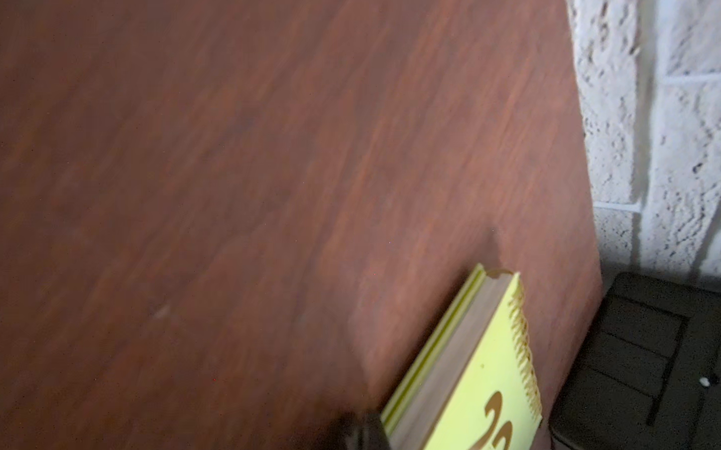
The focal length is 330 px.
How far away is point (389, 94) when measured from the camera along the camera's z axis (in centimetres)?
7.6

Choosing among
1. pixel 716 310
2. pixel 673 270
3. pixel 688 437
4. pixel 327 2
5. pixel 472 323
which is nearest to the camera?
pixel 327 2

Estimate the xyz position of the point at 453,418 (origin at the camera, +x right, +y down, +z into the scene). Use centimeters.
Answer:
(2.7, 5.4, 9.8)

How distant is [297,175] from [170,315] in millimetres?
31

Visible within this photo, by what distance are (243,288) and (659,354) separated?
1.261 feet

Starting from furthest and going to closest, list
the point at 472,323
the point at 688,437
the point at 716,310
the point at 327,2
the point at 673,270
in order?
the point at 673,270, the point at 716,310, the point at 688,437, the point at 472,323, the point at 327,2

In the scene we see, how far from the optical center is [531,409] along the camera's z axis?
16.3 centimetres

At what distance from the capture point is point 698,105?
18.1 centimetres

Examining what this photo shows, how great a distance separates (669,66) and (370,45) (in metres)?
0.19

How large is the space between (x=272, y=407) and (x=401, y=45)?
81mm

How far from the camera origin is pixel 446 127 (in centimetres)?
9.3

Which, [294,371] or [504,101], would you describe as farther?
[504,101]

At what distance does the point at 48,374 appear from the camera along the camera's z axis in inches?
1.83

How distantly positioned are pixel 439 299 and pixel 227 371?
70mm

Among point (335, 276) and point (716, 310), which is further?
point (716, 310)

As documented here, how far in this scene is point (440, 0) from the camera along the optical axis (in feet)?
0.26

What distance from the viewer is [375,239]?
0.08 m

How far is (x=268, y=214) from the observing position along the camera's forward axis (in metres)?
0.06

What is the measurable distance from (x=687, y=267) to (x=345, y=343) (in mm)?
378

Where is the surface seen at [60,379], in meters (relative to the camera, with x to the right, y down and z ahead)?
(-0.043, 0.020, 0.048)

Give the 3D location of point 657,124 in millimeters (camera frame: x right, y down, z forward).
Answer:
(181, -58, 201)

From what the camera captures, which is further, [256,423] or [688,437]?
[688,437]

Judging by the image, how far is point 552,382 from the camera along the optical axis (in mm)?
262
